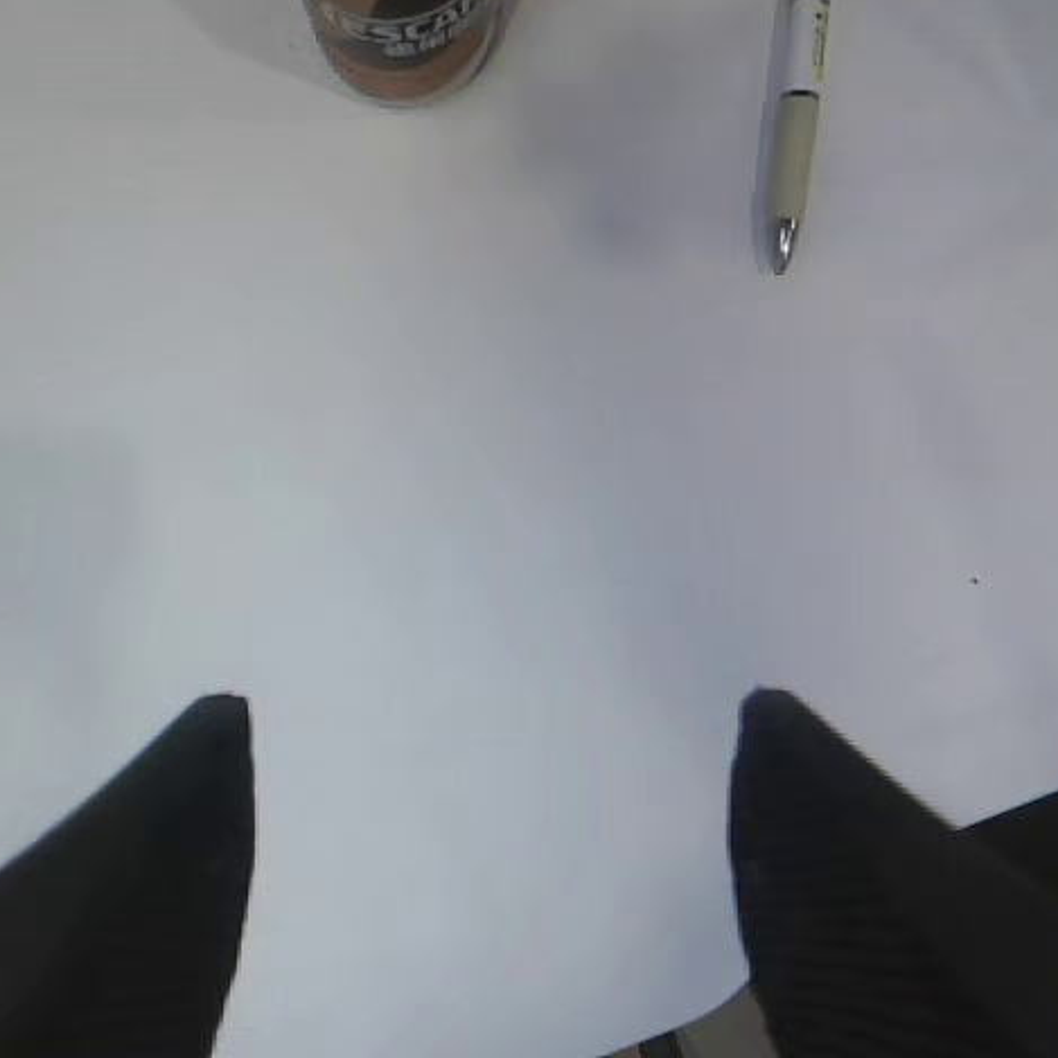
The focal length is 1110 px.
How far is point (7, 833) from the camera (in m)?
0.346
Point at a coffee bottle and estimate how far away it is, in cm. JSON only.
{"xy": [407, 37], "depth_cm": 29.6}
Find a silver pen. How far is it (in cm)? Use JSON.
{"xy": [797, 116], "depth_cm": 34.3}
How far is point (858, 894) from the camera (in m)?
0.086
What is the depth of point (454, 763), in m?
0.345
